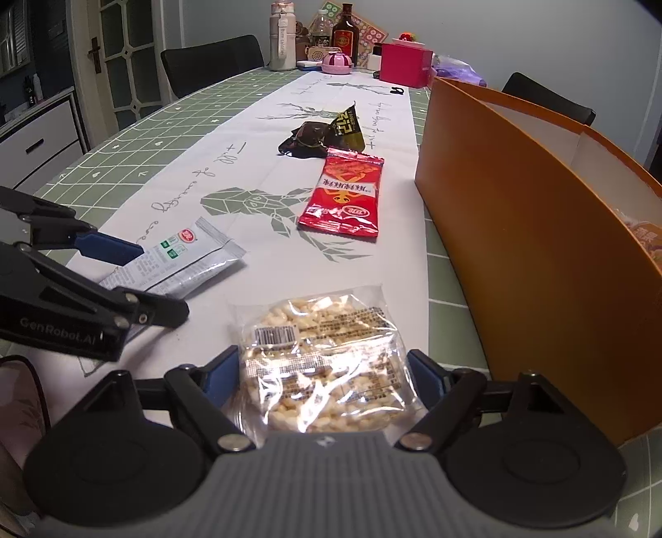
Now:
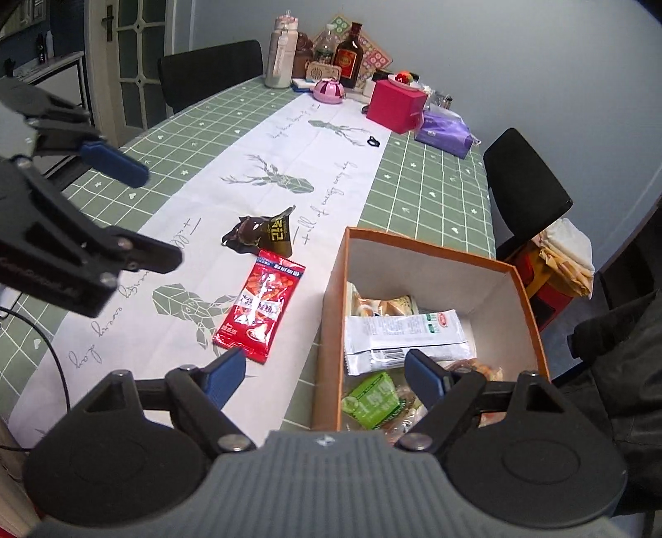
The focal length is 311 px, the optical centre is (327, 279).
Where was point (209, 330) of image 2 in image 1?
[287, 218]
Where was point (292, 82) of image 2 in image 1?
[297, 63]
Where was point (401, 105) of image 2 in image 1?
[412, 61]
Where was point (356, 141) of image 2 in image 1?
[380, 92]
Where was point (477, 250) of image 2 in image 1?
hidden
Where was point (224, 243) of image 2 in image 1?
[281, 152]
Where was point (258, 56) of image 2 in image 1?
[256, 49]
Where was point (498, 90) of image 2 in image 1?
[492, 44]
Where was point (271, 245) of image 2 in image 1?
[339, 141]
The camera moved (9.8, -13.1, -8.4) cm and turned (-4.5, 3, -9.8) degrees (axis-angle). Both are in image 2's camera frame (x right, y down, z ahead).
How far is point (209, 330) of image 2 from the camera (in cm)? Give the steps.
Match in image 1: (287, 218)
Lens distortion: too large to triangulate
Depth ≈ 32.7 cm
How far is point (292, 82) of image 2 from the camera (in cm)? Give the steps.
Match in image 1: (297, 63)
Lens distortion: too large to triangulate
Depth ≈ 84.7 cm
